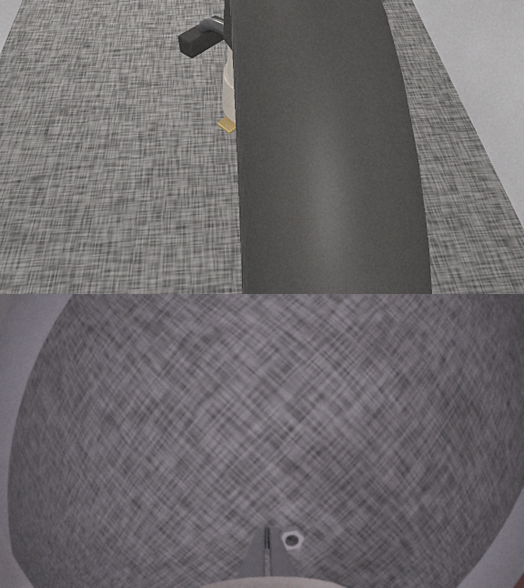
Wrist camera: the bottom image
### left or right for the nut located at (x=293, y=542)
right

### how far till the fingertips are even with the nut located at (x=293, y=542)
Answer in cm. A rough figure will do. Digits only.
3

